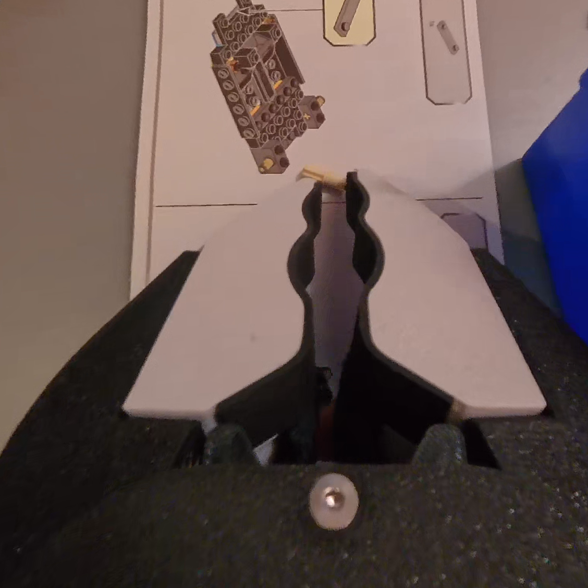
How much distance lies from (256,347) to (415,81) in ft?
0.396

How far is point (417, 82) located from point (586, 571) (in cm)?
14.4

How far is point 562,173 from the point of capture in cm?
11.0

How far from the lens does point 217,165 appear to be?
149 millimetres

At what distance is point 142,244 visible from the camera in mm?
152

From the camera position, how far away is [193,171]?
150mm

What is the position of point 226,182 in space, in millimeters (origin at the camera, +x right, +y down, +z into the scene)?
(-24, -41, 149)

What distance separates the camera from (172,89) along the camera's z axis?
0.151 m

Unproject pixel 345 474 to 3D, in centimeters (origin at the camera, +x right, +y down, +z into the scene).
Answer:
(0.7, 2.2, 5.8)

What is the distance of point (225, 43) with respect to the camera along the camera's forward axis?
148 millimetres

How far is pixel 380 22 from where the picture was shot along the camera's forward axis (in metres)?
0.142

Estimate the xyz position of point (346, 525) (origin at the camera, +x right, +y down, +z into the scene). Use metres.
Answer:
(0.007, 0.026, 0.054)

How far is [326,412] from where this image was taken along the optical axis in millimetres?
145

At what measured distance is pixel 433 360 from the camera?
72mm
